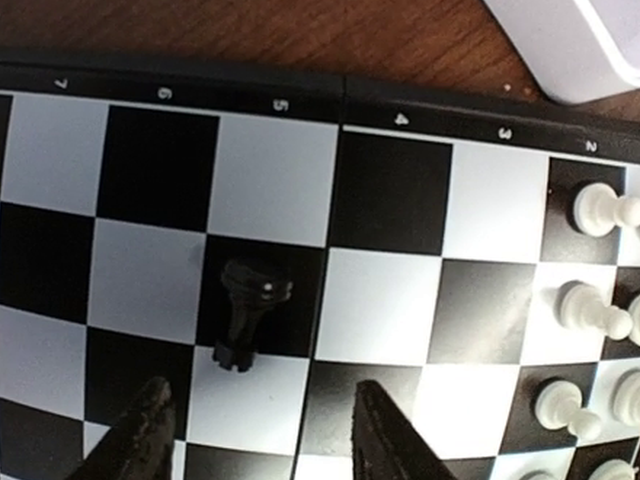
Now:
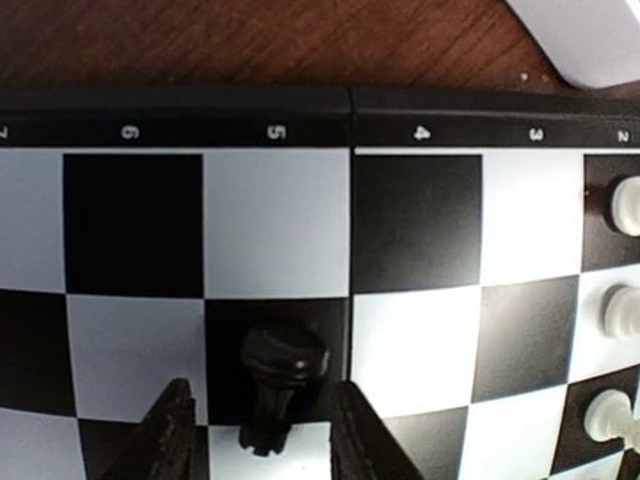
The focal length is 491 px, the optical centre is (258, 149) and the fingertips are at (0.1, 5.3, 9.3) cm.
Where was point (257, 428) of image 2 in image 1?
[230, 346]
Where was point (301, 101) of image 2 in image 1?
[303, 82]
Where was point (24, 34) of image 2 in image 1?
[87, 9]
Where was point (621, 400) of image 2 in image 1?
[572, 391]
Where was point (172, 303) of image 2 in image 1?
[180, 234]
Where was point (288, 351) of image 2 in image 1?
[260, 275]
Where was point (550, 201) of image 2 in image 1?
[513, 193]
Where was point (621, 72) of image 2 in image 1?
[591, 90]
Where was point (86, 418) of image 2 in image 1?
[94, 326]
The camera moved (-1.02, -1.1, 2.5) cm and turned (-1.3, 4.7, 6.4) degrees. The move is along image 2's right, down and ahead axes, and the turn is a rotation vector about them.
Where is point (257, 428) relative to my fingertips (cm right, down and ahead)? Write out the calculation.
Same point in image 1: (230, 346)
Lens distortion: too large to triangulate
Depth by eye ≈ 9.6 cm
Right of the camera ≈ 0.0 cm
Down from the camera ≈ 6.1 cm
Offset = (right, down, depth) − fingertips = (0.0, 6.1, 9.6) − (0.1, 5.3, 9.3) = (-0.1, 0.8, 0.3) cm
Would the fingertips close on that exact spot? yes
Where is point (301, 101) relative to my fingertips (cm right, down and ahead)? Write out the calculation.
Same point in image 1: (303, 82)
Lens distortion: small
With the camera's turn undone = (303, 82) rotated by (1.3, -4.7, -6.4) degrees = (254, 69)
Shift in x = 254 − 301 = -47 px
Pixels from centre = 254 − 258 = -4 px
Depth = (focal length × move right − pixels from centre × move ahead) / shift = (491 × (-1.02) − (-4) × 2.5) / (-47) = (-500.82 − (-10)) / (-47) = -490.82 / (-47) = 10.4 cm
Right of the camera = (x − centre x) × depth / focal length = (301 − 258) × 10.4 / 491 = 0.9 cm
Down from the camera = (y − centre y) × depth / focal length = (101 − 149) × 10.4 / 491 = -1.0 cm
Offset = (right, down, depth) − fingertips = (0.9, -1.0, 10.4) − (0.1, 5.3, 9.3) = (0.8, -6.3, 1.1) cm
Would the fingertips close on that exact spot? no
